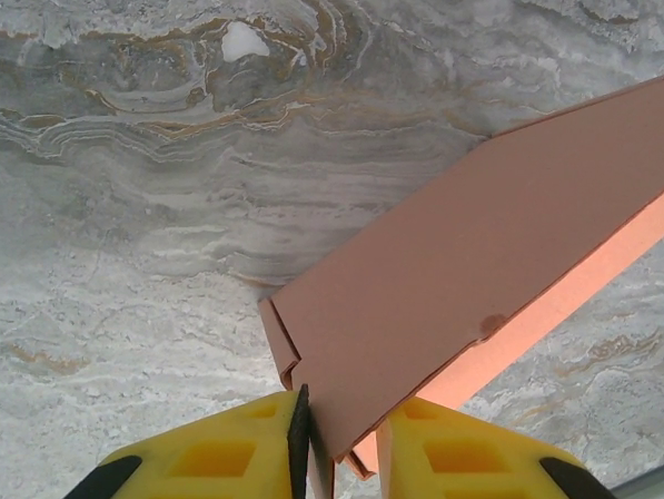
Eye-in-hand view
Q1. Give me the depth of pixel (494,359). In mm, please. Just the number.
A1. 118

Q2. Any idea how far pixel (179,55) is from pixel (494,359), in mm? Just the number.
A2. 182

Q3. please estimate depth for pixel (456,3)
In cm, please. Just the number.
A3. 22.5

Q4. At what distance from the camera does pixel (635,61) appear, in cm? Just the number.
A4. 25.1

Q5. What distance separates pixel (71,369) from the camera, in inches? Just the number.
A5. 7.7

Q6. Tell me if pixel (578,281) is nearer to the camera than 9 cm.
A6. No

